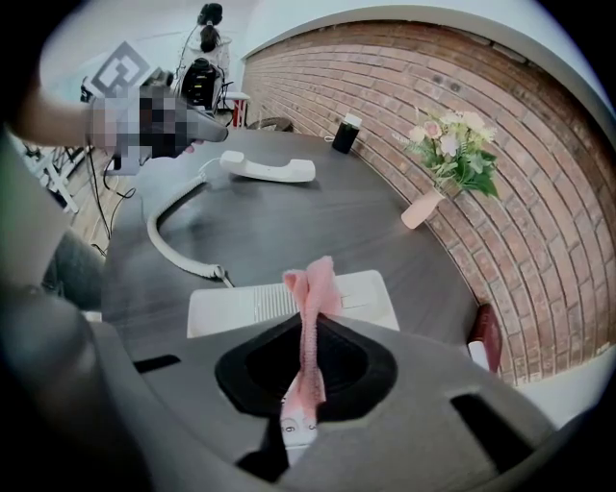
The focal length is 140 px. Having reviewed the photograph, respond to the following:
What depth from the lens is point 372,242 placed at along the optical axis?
0.285m

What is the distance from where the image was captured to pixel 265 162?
0.338 m

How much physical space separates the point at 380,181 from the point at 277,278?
0.530 meters

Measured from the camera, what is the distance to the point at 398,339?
62mm

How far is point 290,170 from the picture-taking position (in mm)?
293

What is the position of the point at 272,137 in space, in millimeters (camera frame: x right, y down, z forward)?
(-137, -383, 455)

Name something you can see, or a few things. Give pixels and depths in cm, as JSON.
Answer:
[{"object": "pink cloth", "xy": [314, 287], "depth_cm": 10.8}]

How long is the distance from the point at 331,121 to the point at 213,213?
2.739 ft

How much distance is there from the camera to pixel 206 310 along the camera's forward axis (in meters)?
0.117

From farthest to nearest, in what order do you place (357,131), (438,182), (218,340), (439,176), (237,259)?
(357,131) > (438,182) > (439,176) > (237,259) > (218,340)

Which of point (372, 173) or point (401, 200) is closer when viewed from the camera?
point (401, 200)

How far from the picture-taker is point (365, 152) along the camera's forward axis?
22.59 inches

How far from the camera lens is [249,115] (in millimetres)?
1950

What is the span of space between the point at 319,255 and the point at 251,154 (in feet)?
1.112

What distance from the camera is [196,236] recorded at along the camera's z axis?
0.591 ft

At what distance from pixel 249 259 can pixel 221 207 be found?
0.114m

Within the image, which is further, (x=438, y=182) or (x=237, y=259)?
(x=438, y=182)

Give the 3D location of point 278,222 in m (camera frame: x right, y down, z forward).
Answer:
(-0.054, -0.034, 0.240)
